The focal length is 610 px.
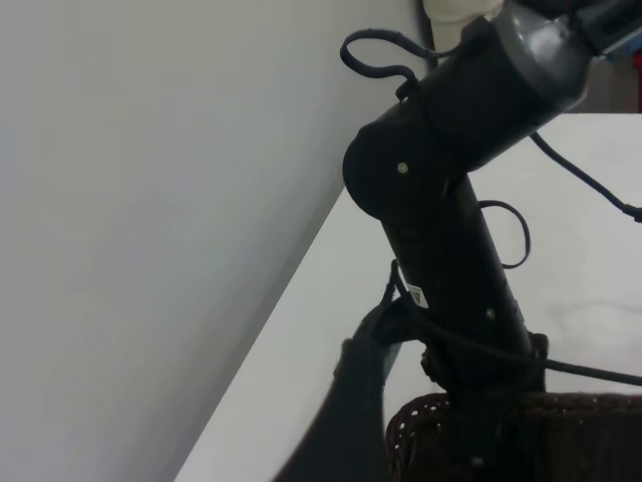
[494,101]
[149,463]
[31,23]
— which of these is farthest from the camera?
[149,463]

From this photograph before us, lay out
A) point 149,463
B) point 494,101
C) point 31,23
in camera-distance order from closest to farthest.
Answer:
point 494,101 < point 31,23 < point 149,463

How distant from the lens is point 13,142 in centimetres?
52.8

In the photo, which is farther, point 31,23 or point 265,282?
point 265,282

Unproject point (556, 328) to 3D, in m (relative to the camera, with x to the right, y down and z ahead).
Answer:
(0.215, 0.076, 0.582)

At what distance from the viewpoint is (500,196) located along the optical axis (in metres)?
0.720

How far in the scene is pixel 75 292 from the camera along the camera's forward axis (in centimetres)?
60.5

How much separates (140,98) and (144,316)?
0.769 feet

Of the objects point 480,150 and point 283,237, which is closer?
point 480,150

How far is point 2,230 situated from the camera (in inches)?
21.06

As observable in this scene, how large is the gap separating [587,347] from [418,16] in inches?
27.41

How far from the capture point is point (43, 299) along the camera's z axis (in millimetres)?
578

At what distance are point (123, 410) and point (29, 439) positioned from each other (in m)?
0.107

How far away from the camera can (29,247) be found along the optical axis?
0.557 metres

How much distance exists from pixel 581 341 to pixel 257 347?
0.350 metres

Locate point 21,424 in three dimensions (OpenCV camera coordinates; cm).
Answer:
(-28.7, 16.5, 58.3)

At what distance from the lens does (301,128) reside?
2.773 ft

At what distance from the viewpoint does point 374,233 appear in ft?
2.509

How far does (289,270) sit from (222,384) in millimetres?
182

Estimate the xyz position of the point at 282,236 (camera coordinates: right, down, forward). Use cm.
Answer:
(-6.3, -1.6, 85.2)

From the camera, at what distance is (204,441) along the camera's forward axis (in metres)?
0.660

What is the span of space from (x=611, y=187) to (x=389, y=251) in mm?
250

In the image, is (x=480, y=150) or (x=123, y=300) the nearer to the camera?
(x=480, y=150)
